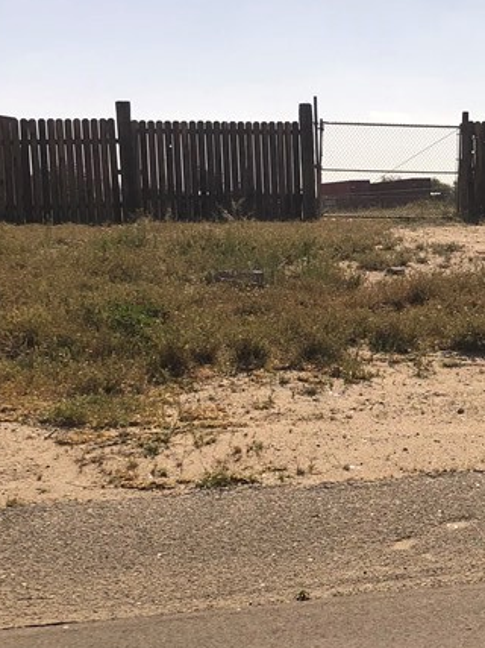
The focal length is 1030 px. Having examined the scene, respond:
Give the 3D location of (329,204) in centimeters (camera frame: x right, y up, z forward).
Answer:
(220, 299, 2567)

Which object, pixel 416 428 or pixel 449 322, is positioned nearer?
pixel 416 428

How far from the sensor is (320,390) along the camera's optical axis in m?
7.64

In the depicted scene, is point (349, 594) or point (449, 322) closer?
point (349, 594)

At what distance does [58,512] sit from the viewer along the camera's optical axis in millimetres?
5386

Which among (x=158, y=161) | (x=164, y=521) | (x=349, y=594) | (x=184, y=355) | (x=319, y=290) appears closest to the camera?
(x=349, y=594)

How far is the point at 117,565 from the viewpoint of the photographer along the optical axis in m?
4.69

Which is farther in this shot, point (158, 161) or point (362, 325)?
point (158, 161)

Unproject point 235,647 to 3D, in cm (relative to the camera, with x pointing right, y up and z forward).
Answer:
(-2, -118, 379)

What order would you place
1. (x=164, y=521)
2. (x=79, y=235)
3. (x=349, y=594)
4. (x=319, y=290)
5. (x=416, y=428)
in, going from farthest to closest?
1. (x=79, y=235)
2. (x=319, y=290)
3. (x=416, y=428)
4. (x=164, y=521)
5. (x=349, y=594)

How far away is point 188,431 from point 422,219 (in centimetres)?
1547

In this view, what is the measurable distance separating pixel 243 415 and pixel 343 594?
2.84 m

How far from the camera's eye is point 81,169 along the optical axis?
20016mm

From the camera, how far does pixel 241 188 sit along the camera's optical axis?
814 inches

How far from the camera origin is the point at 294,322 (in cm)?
898

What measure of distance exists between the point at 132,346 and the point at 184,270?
133 inches

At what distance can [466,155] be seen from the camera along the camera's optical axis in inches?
849

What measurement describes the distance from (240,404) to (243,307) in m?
2.61

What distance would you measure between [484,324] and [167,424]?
3.49 metres

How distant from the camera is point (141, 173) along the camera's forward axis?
796 inches

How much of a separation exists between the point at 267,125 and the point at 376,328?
12156 millimetres

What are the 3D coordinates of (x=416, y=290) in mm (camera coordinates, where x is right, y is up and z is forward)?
(1787, 344, 10469)

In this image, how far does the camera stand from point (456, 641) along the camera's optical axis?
3.73 meters
